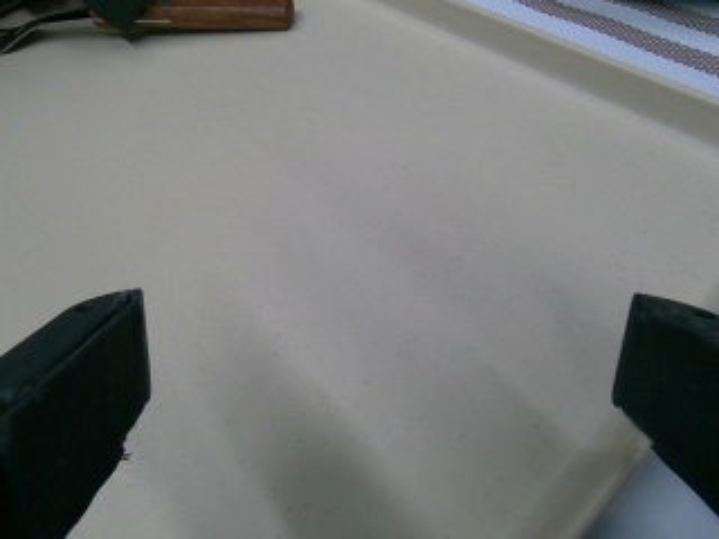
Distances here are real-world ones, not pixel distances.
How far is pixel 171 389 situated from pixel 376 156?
10.2 cm

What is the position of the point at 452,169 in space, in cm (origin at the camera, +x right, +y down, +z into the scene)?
(3.1, -3.4, 16.6)

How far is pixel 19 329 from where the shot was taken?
0.15 meters

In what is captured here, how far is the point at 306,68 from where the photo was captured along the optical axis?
0.20m

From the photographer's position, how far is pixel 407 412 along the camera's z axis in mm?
124

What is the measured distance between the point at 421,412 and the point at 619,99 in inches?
5.03

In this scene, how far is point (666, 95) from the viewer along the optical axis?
0.16 m

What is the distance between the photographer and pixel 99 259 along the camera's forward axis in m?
0.16

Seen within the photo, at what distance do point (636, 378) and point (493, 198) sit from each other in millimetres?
82

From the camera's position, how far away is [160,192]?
0.572 feet

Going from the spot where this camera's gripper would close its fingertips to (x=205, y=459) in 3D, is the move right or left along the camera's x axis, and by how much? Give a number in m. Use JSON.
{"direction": "left", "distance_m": 0.042}

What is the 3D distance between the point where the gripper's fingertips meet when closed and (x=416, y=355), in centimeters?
2.9

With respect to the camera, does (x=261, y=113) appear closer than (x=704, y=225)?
No

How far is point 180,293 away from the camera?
0.15 meters

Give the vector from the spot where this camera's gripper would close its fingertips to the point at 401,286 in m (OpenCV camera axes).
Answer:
(0.010, -0.002, 0.031)

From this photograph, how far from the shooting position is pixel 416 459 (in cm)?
11.8

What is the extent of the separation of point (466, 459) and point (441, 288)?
47 millimetres

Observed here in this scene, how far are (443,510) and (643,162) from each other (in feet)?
0.40

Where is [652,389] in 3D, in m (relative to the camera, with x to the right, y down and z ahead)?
(0.048, 0.020, 0.083)

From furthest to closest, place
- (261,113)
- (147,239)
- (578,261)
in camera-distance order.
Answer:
(261,113) > (147,239) > (578,261)

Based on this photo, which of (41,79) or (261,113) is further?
(41,79)

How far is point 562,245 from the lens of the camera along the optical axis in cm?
14.5

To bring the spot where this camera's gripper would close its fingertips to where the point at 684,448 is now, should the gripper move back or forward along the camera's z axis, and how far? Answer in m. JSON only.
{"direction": "back", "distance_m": 0.035}

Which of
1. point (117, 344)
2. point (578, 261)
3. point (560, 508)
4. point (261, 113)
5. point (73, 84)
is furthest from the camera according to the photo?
point (73, 84)

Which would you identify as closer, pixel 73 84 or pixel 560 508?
pixel 560 508

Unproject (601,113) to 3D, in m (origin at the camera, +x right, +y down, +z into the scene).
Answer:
(0.082, -0.054, 0.172)

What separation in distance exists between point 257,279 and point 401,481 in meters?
0.07
